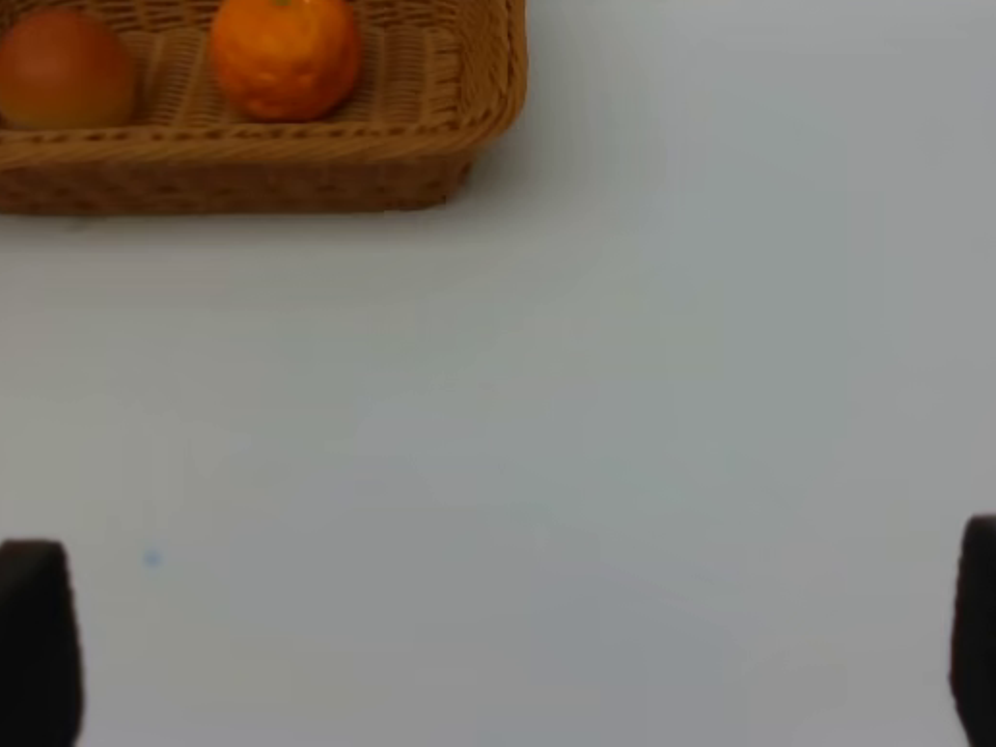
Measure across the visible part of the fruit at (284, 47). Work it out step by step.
Physical size ≈ 7.0 cm
Edges: (211, 47), (359, 47)
Apparent size = 359 - 211 = 148 px
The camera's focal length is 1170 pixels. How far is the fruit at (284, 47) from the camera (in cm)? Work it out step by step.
Distance from the camera = focal length · physical size / apparent size = 1170 · 7.0 / 148 = 55.3 cm
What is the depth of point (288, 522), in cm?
43.6
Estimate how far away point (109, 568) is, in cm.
42.6
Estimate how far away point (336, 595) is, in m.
0.415
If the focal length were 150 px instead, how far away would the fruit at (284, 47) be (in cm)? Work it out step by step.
Distance from the camera = focal length · physical size / apparent size = 150 · 7.0 / 148 = 7.1 cm
